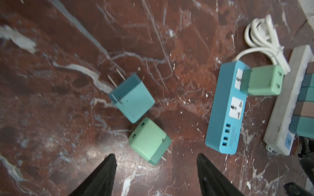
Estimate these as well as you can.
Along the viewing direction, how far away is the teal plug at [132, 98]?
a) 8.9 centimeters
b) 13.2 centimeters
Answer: b) 13.2 centimeters
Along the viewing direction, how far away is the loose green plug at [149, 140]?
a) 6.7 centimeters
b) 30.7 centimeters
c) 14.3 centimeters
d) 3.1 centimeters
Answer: c) 14.3 centimeters
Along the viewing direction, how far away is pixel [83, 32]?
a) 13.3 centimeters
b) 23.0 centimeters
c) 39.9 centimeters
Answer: a) 13.3 centimeters
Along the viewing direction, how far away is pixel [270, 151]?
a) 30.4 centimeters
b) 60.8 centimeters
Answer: a) 30.4 centimeters
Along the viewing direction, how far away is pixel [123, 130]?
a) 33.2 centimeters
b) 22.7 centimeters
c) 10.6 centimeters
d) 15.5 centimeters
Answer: d) 15.5 centimeters
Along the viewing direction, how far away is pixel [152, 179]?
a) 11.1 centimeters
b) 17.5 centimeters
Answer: b) 17.5 centimeters
